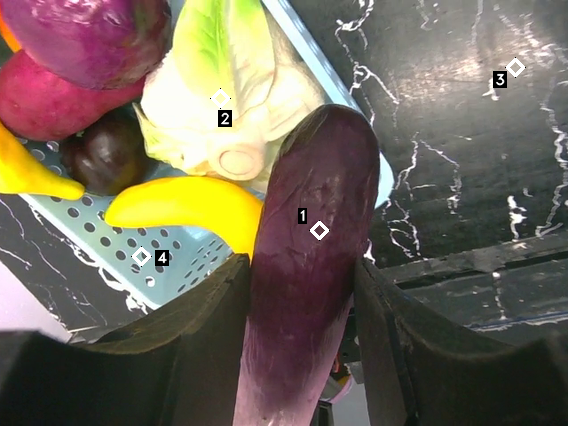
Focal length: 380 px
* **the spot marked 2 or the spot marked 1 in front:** the spot marked 1
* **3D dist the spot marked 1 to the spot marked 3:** 8.0 inches
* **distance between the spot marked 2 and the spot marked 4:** 6.4 inches
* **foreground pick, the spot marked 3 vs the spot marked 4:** the spot marked 3
